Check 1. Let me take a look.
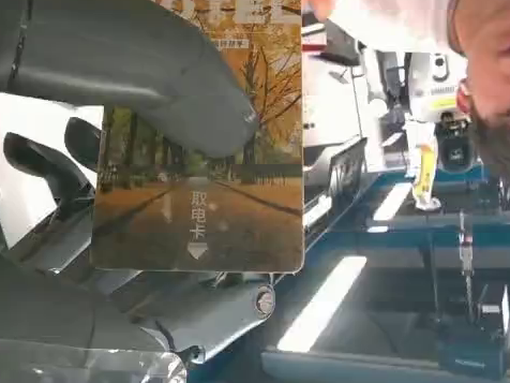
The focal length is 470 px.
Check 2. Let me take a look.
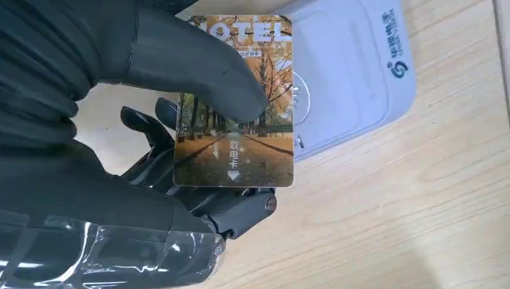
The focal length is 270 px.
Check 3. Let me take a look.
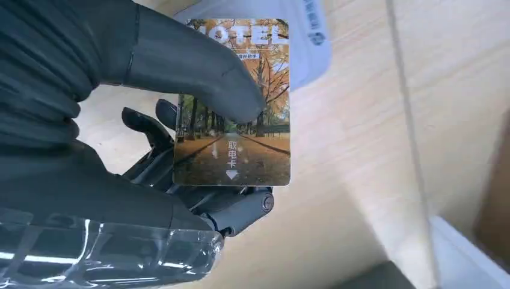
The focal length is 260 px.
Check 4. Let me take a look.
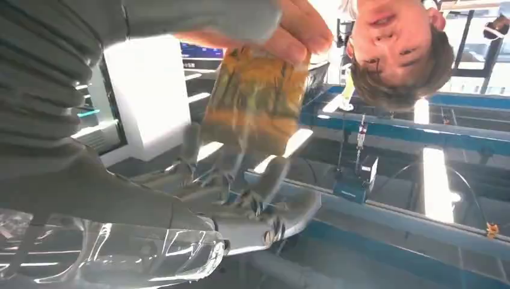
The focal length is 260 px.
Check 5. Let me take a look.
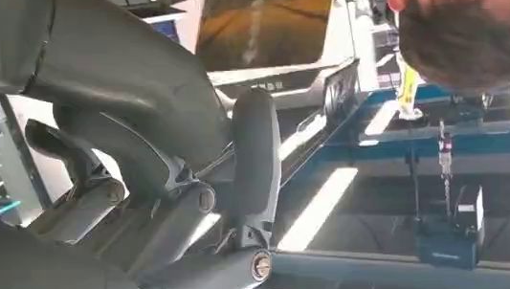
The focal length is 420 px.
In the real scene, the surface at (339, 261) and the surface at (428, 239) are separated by fifty-seven centimetres, point to point.
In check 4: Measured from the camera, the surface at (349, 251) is two hundred nine centimetres away.
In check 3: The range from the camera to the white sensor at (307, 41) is eighteen centimetres.
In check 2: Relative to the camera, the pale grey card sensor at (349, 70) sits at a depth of thirteen centimetres.
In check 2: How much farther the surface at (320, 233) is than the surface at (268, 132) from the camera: eleven centimetres.
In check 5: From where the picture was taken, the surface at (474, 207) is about one hundred eighty centimetres away.
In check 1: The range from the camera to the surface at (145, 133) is twelve centimetres.
